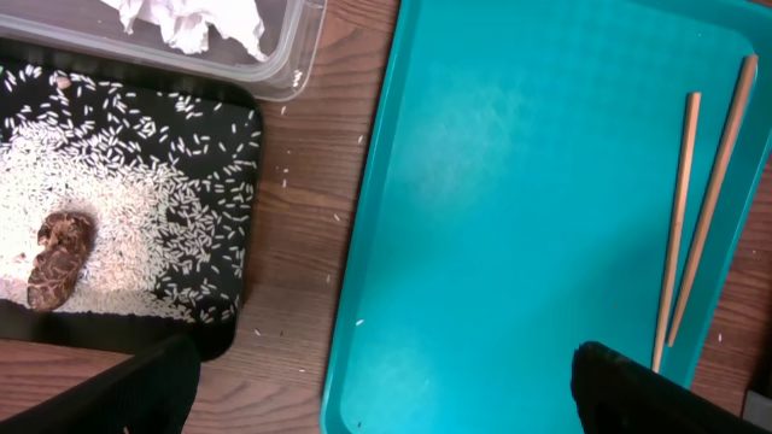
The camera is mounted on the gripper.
To line the gripper up with the white napkin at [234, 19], it should move 94 mm to the left and 77 mm up.
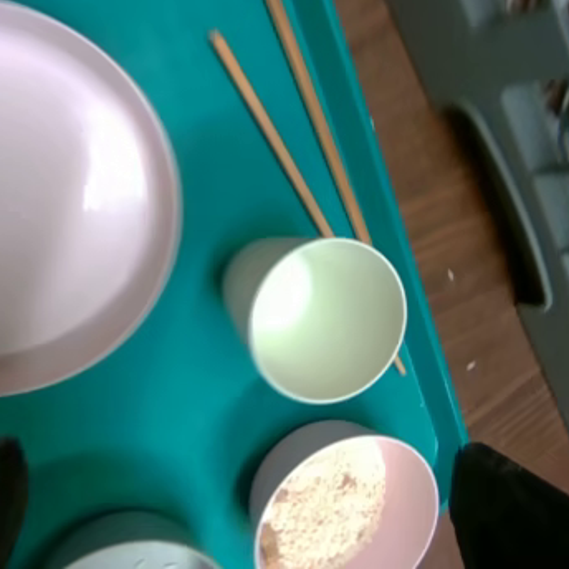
To line the gripper up with the small white bowl at [414, 526], it should move 109 mm to the right and 218 mm down.
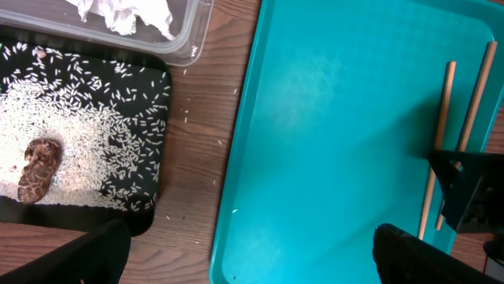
To line the gripper up with the white napkin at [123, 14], it should move 123 mm to the left and 76 mm up.
